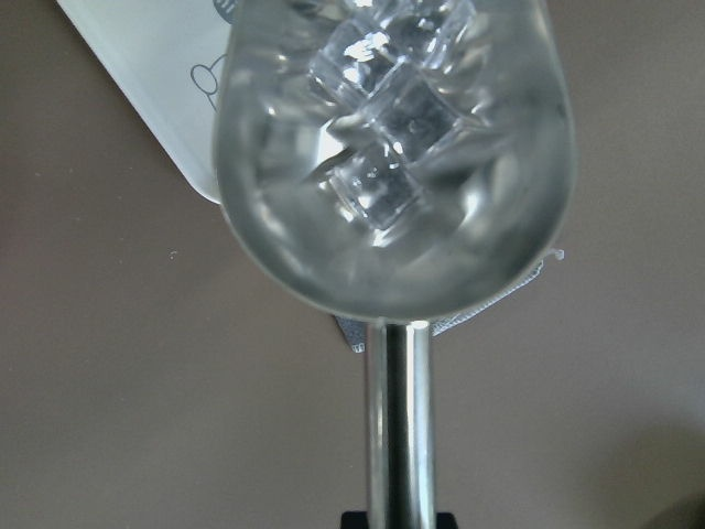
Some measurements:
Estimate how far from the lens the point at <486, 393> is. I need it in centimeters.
33.0 cm
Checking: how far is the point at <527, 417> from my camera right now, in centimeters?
33.2 cm
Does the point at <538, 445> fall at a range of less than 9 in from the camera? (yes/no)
no
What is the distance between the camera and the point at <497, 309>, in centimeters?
32.3 cm
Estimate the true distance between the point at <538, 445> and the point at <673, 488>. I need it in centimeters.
9.8 cm
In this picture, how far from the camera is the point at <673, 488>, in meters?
0.339 m
